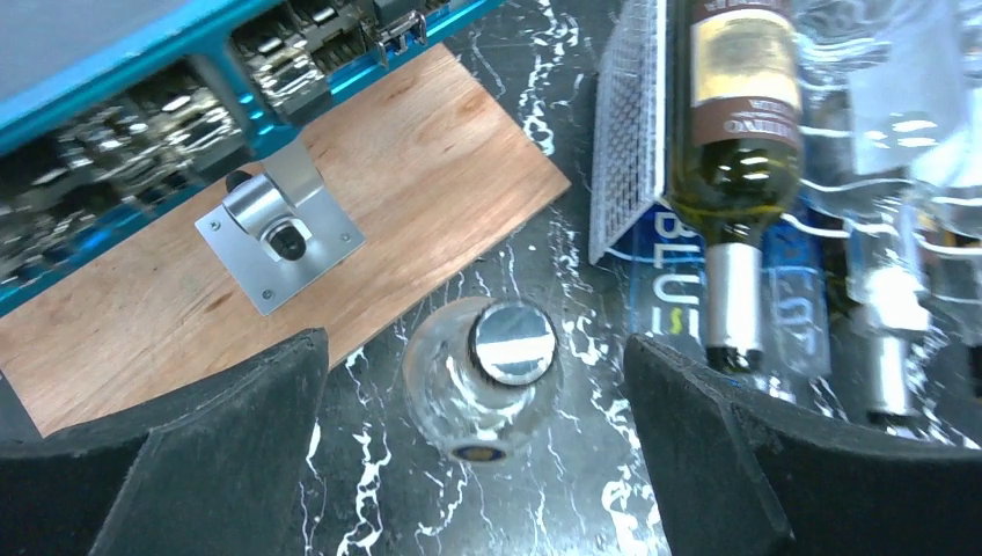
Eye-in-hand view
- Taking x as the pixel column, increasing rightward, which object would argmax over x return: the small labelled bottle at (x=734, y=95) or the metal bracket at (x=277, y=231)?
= the small labelled bottle
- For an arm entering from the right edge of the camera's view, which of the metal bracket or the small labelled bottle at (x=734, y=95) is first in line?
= the small labelled bottle
